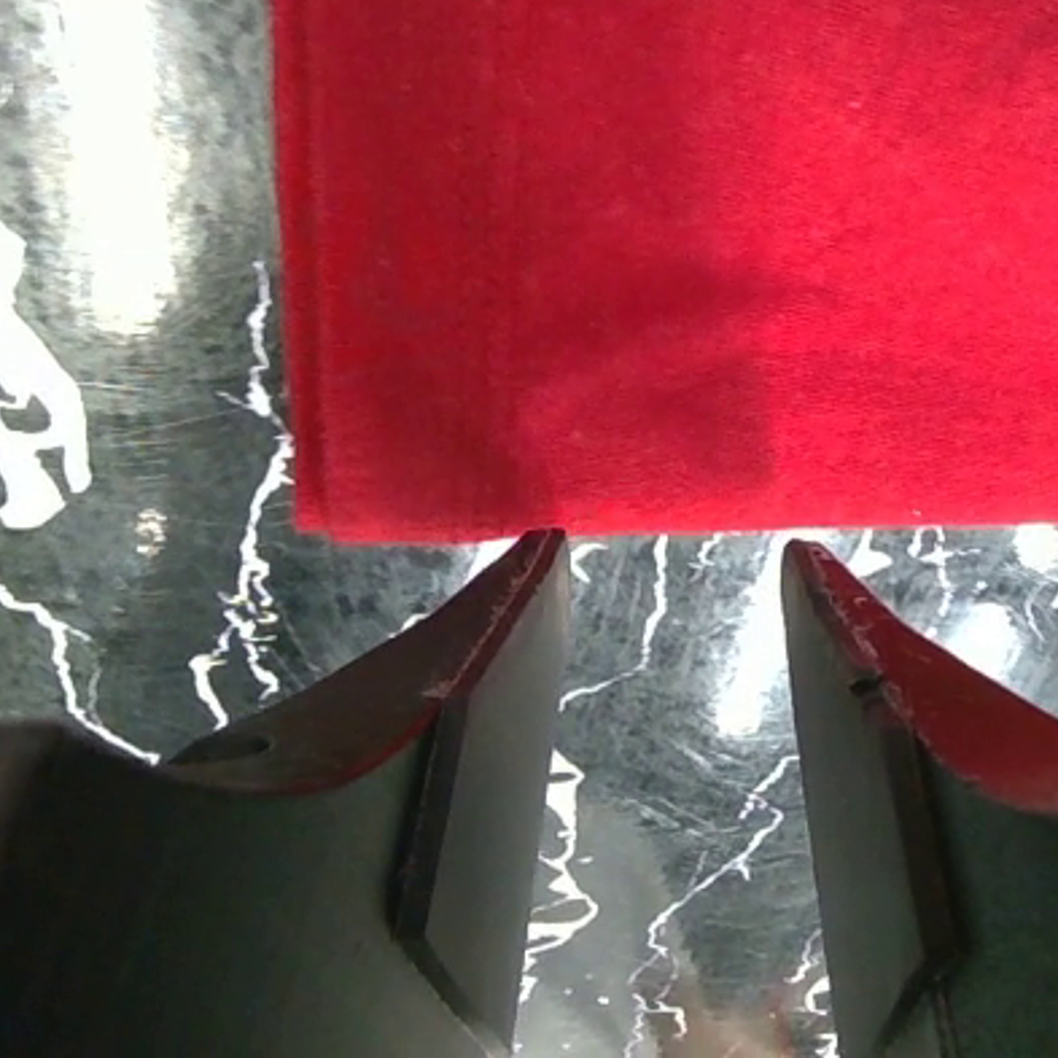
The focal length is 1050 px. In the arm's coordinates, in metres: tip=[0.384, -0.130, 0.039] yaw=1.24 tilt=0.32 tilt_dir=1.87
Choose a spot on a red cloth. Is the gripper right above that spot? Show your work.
Red cloth: pixel (787, 144)
Spot straight below the gripper: (648, 482)
Offset right in the picture ≈ 0.021 m
Offset up in the picture ≈ 0.050 m
Picture right, in the arm's axes = (cos(yaw), sin(yaw)) = (cos(1.24), sin(1.24)) = (0.325, 0.946)
Picture up, in the arm's axes = (-sin(yaw), cos(yaw)) = (-0.946, 0.325)
Move = offset right × picture right + offset up × picture up = 0.021 × (0.325, 0.946) + 0.050 × (-0.946, 0.325) = (-0.040, 0.036) m
Target = tip + move = (0.384, -0.130) + (-0.040, 0.036) = (0.344, -0.094) m
Distance to move = √((-0.040)² + 0.036²) = 0.054 m
Lined up (within 0.02 m)? 0.054 ≥ 0.02, so no
